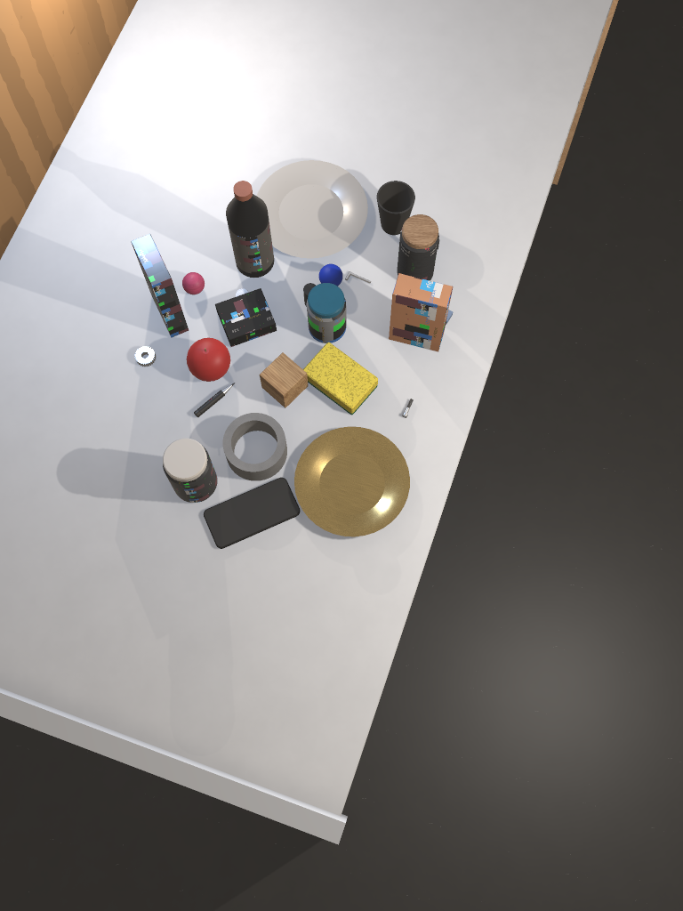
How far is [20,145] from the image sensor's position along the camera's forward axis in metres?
1.764

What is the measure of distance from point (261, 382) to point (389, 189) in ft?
1.371

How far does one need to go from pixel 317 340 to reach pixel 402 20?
72.1 centimetres

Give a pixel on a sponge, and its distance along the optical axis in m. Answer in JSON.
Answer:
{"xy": [341, 378], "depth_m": 1.705}

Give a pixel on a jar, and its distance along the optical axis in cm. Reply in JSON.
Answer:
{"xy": [189, 470], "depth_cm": 155.7}

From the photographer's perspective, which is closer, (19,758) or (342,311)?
(342,311)

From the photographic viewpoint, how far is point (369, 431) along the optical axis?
1687 millimetres

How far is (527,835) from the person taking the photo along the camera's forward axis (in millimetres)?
2157

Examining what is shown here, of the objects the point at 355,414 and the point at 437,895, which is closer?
the point at 355,414

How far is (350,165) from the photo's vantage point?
6.180ft

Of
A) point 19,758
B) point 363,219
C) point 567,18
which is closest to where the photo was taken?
point 363,219

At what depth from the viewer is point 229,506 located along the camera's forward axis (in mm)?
1655

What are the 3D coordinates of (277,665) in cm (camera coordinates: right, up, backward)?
(-10.0, -32.8, -157.7)

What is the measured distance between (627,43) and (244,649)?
85.38 inches

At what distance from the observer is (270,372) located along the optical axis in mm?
1682

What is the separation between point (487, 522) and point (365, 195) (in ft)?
2.894

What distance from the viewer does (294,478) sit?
1660 mm

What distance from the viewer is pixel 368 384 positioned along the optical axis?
5.581 feet

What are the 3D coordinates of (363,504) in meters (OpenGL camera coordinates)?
(0.036, -0.081, -1.659)
